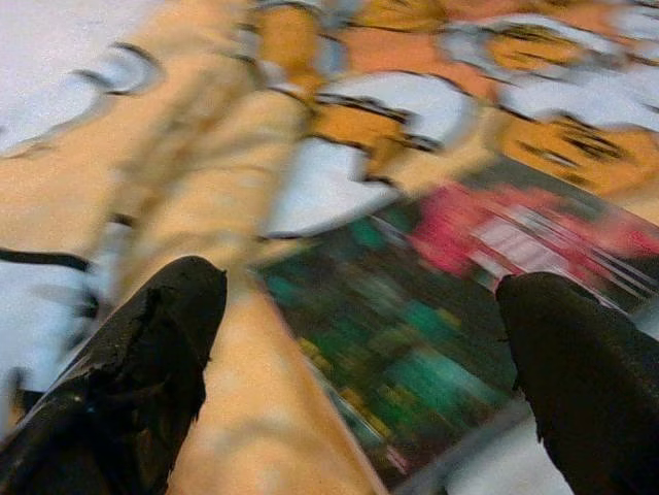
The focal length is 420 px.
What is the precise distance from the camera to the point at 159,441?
67 millimetres

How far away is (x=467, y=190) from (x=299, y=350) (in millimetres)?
161

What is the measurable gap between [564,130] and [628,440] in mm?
357

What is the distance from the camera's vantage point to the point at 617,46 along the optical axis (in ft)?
1.611

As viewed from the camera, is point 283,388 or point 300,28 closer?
point 283,388

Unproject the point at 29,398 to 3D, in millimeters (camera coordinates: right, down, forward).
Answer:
(-123, 63, 168)

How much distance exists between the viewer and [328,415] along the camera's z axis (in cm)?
17.9

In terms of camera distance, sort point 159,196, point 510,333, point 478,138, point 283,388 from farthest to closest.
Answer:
point 478,138
point 159,196
point 283,388
point 510,333

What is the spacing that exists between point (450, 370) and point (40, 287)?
0.187m

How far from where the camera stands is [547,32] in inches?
20.44

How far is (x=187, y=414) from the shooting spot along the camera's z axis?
76mm

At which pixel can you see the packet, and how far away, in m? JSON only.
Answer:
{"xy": [463, 298], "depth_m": 0.214}

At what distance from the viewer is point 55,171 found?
0.238 meters

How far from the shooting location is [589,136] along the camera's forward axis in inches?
13.73

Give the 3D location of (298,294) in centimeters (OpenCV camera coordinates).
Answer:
(-1.8, 2.8, 22.4)

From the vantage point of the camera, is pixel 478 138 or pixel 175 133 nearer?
pixel 175 133

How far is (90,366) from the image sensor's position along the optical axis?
6.0 cm

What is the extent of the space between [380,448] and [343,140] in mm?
231
